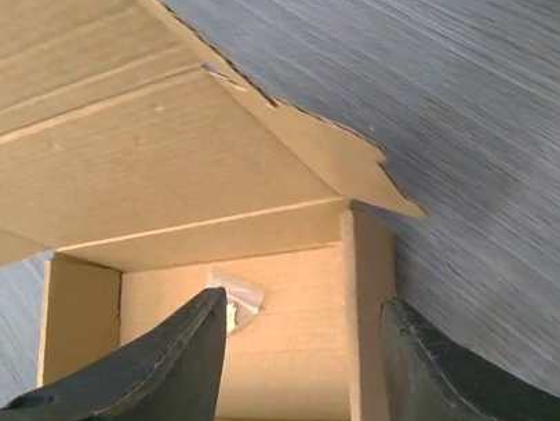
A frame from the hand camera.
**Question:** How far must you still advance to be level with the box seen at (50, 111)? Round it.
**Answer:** 5 cm

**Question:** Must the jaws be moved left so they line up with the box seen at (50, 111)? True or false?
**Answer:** True

